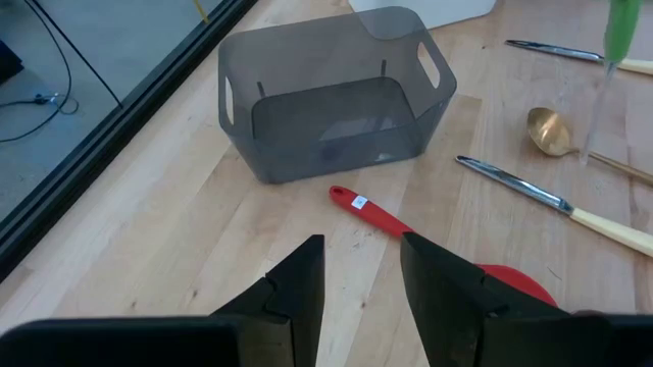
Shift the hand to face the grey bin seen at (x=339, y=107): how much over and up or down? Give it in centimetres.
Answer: 0.0 left and 1.3 up
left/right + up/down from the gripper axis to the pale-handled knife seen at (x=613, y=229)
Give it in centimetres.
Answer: 22.0 right and 6.8 down
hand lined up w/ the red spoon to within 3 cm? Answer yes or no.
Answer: No
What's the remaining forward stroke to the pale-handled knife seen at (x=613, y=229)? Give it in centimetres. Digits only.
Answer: 14.1
